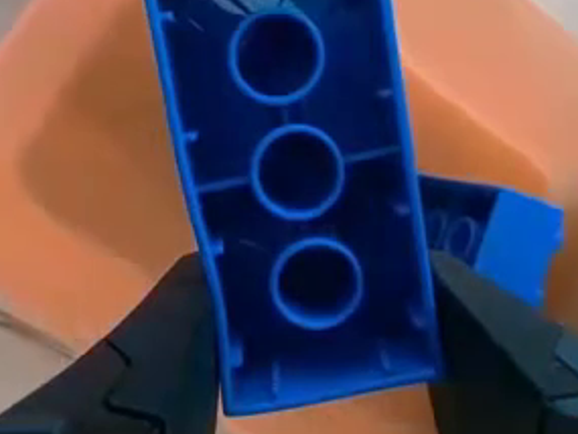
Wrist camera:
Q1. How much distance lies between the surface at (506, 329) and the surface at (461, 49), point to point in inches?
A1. I get 7 in.

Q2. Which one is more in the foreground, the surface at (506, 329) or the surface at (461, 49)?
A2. Pretty sure it's the surface at (506, 329).

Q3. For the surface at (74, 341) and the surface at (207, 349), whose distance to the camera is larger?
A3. The more distant is the surface at (74, 341).

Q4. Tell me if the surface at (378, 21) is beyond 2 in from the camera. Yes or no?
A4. Yes

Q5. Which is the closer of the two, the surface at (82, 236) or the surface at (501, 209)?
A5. The surface at (501, 209), I think.

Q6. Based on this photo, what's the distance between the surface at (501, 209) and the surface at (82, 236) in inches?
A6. 5 in or so.

